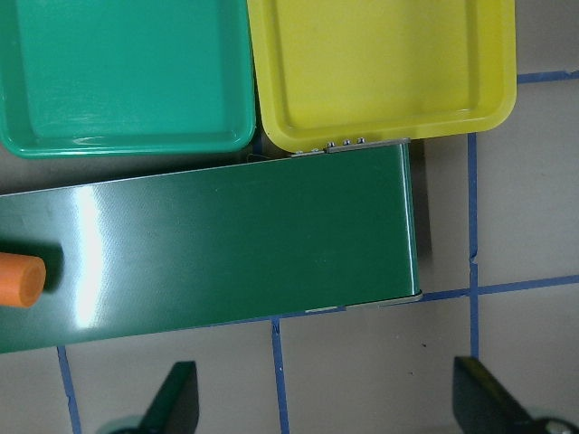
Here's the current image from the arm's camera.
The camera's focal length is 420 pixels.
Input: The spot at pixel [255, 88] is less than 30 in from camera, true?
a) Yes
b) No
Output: a) Yes
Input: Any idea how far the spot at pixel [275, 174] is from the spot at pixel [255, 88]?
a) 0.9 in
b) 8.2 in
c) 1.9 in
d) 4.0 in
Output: d) 4.0 in
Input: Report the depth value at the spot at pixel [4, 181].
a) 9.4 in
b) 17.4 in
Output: b) 17.4 in
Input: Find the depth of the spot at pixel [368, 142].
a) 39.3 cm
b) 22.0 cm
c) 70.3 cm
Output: a) 39.3 cm
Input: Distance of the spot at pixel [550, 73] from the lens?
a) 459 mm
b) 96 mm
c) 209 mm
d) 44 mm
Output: a) 459 mm
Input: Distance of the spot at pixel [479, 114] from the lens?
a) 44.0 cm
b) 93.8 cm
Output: a) 44.0 cm
